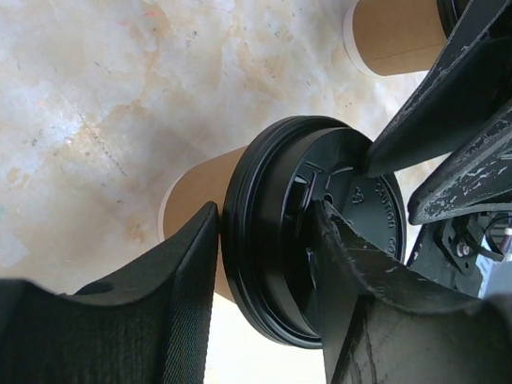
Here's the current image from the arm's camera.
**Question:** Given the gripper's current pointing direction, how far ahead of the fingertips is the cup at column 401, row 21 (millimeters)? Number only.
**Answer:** 170

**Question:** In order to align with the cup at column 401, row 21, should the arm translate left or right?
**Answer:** right

